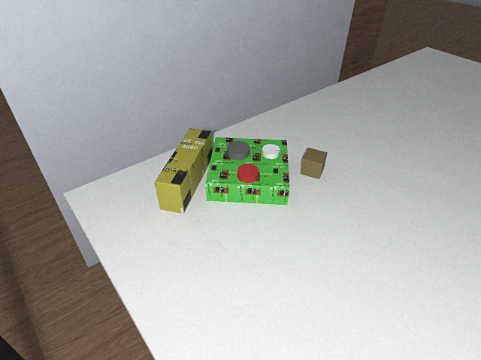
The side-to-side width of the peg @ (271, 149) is 3 centimetres.
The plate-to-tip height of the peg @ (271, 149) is 1 centimetre.
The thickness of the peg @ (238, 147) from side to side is 4 centimetres.
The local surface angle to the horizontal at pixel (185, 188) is 90 degrees.
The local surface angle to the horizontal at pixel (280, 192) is 90 degrees.
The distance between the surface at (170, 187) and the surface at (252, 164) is 16 centimetres.
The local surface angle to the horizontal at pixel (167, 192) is 90 degrees.
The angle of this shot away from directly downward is 49 degrees.
